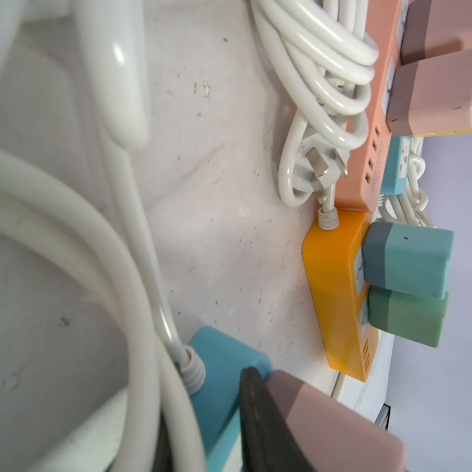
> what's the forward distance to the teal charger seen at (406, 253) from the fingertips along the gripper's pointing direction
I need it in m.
0.082 m
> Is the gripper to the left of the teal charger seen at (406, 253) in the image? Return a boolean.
True
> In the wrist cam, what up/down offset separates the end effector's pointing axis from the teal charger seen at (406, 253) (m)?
Up: 0.001 m
